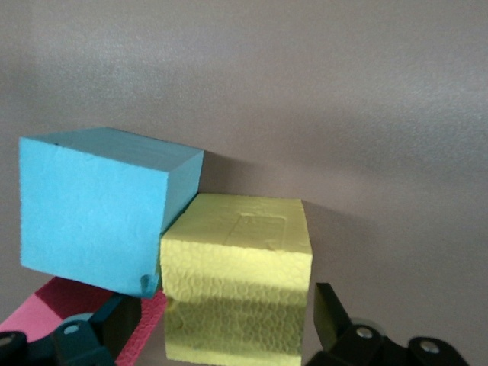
Prompt: To crop away whatever lies beyond the crimson block located at 57,301, on the side opposite the yellow block located at 236,259, which edge of the image would you trim, right or left?
Response: left

Prompt: For someone facing the camera, would it be right to tell them the yellow block located at 236,259 is on their right compared to the crimson block located at 57,301?
Response: no

